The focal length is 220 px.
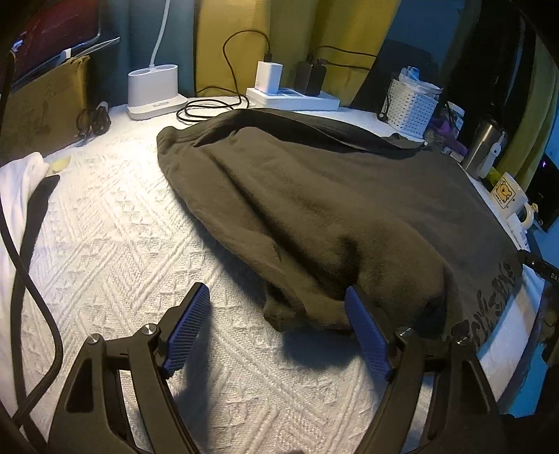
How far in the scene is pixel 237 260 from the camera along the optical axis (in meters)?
0.14

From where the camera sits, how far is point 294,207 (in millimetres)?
137

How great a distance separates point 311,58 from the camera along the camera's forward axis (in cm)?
31.2

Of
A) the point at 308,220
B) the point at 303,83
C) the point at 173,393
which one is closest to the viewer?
the point at 173,393

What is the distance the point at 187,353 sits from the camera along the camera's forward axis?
0.08 metres

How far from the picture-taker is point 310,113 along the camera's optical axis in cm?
35.0

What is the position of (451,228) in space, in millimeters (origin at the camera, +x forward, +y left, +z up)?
(193, -206, 3)

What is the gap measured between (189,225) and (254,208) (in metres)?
0.05

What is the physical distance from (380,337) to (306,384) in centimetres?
5.7

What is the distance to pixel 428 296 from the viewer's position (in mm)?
95

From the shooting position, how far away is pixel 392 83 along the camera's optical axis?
36.6 centimetres

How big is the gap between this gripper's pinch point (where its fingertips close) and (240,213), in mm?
52

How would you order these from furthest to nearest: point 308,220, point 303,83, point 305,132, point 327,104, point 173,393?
point 327,104 → point 303,83 → point 305,132 → point 308,220 → point 173,393

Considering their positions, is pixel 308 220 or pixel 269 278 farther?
pixel 308 220

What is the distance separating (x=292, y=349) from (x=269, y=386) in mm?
26

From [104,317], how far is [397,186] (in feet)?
0.99

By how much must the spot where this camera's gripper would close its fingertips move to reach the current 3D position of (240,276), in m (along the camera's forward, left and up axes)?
(0.002, 0.023, 0.006)

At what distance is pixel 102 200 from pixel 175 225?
0.281 ft

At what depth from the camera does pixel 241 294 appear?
125 millimetres

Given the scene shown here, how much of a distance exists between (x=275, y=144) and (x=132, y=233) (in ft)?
0.51

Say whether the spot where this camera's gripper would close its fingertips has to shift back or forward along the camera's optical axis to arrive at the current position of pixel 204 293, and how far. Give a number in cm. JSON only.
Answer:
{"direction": "back", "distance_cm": 2.3}

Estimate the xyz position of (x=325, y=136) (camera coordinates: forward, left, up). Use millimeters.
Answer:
(242, -58, 116)

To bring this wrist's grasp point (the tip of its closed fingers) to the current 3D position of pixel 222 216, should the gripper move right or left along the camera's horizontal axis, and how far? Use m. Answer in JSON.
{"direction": "left", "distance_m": 0.035}

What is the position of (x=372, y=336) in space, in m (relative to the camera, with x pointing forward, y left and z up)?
(0.074, -0.039, -0.043)

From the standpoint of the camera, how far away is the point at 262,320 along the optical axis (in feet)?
0.38

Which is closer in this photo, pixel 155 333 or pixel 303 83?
pixel 155 333

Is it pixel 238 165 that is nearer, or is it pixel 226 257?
pixel 226 257
